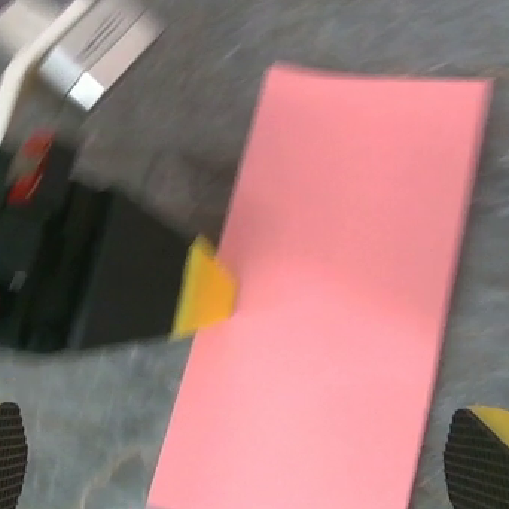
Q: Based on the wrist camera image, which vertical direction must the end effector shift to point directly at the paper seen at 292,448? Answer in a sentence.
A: To point straight at the paper seen at 292,448, the robot's hand shifts in its camera picture down.
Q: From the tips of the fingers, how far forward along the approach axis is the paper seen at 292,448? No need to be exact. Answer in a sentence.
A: In the gripper's forward direction, the gap from the tips to the paper seen at 292,448 measures 9 cm.
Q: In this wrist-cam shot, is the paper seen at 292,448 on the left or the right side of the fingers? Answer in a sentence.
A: The lateral correction needed for the paper seen at 292,448 is to the right.
